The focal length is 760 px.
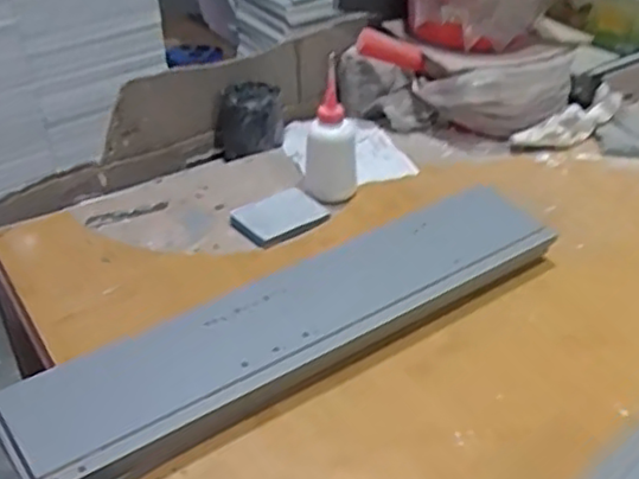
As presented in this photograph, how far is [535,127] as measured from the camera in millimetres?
1031

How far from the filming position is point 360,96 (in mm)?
1115

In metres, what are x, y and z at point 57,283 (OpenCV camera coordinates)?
(-0.268, 0.046, 0.779)

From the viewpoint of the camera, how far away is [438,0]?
102.9 centimetres

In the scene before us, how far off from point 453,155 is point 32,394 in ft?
2.081

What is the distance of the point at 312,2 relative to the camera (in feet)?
8.431

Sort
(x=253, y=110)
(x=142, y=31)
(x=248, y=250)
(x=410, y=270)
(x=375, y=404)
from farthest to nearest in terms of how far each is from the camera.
1. (x=142, y=31)
2. (x=253, y=110)
3. (x=248, y=250)
4. (x=410, y=270)
5. (x=375, y=404)

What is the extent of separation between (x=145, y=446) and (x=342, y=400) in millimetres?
170

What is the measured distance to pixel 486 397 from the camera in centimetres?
66.5

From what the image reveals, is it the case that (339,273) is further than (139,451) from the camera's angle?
Yes

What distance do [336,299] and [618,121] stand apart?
0.569 m

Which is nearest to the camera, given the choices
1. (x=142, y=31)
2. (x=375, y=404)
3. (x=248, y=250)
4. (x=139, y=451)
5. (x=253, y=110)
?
(x=139, y=451)

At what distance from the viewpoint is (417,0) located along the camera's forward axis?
3.441 ft

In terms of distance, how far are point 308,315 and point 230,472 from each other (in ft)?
0.525

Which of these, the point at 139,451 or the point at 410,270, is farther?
the point at 410,270

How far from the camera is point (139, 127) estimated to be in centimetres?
98.8

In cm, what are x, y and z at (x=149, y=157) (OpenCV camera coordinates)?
(-22.5, -10.9, 101.9)

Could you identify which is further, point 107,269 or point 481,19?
point 481,19

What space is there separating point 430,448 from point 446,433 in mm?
21

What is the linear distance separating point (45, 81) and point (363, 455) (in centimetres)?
146.2

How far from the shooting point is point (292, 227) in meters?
0.871

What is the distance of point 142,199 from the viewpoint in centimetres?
94.9

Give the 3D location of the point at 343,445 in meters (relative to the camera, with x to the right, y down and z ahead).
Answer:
(0.020, 0.170, 0.617)
